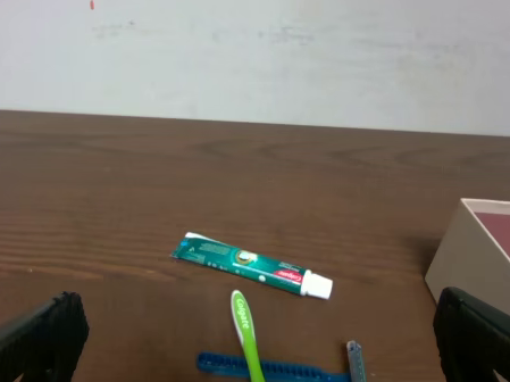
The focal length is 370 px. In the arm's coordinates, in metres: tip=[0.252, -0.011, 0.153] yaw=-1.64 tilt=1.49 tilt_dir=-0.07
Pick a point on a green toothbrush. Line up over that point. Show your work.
Green toothbrush: pixel (248, 335)
Where the gripper would land: below the picture
Gap right in the picture ≈ 0.012 m
Gap up in the picture ≈ 0.100 m
Picture right, in the arm's axes = (cos(yaw), sin(yaw)) = (cos(-1.64), sin(-1.64)) = (-0.069, -0.998)
Picture up, in the arm's axes = (-sin(yaw), cos(yaw)) = (0.998, -0.069)
Move = gap right × picture right + gap up × picture up = 0.012 × (-0.069, -0.998) + 0.100 × (0.998, -0.069) = (0.099, -0.019) m
Target = tip + move = (0.252, -0.011) + (0.099, -0.019) = (0.351, -0.030) m
Length of the move = √(0.099² + (-0.019)²) = 0.101 m
Already lined up (within 0.02 m)? 0.101 ≥ 0.02, so no
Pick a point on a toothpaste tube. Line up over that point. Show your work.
Toothpaste tube: pixel (255, 265)
Where the gripper would land: below the picture
Gap right in the picture ≈ 0.016 m
Gap up in the picture ≈ 0.169 m
Picture right, in the arm's axes = (cos(yaw), sin(yaw)) = (cos(-1.64), sin(-1.64)) = (-0.069, -0.998)
Picture up, in the arm's axes = (-sin(yaw), cos(yaw)) = (0.998, -0.069)
Move = gap right × picture right + gap up × picture up = 0.016 × (-0.069, -0.998) + 0.169 × (0.998, -0.069) = (0.168, -0.028) m
Target = tip + move = (0.252, -0.011) + (0.168, -0.028) = (0.420, -0.039) m
Length of the move = √(0.168² + (-0.028)²) = 0.170 m
Already lined up (within 0.02 m)? 0.170 ≥ 0.02, so no
